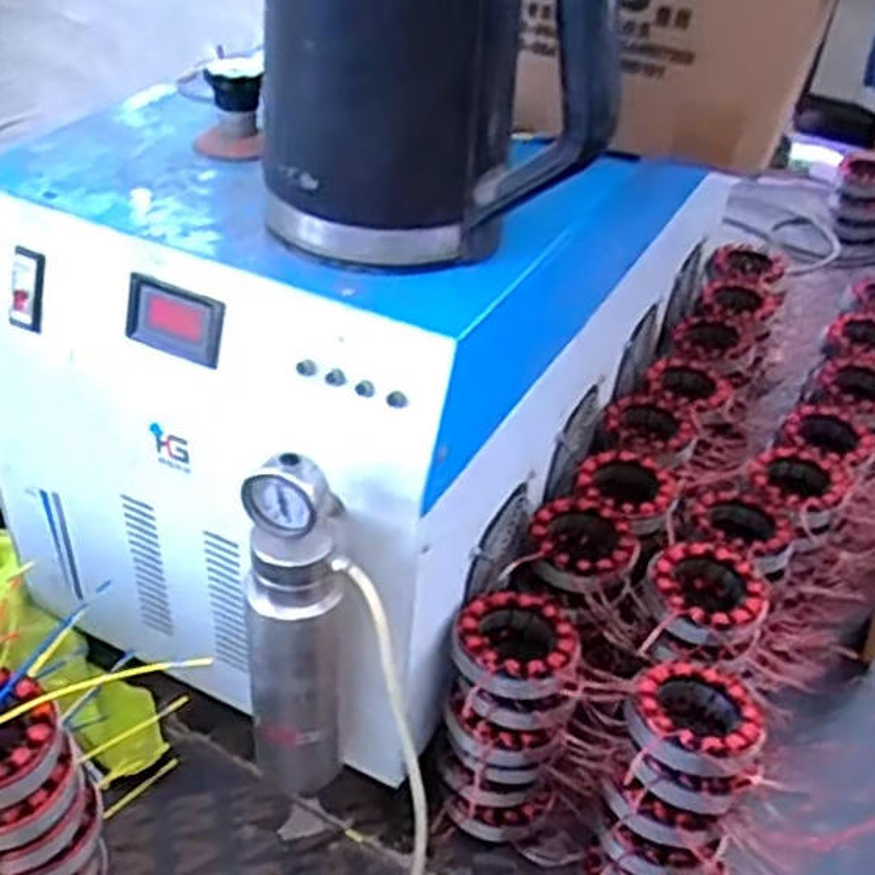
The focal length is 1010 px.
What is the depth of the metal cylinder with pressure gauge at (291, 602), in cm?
64.2
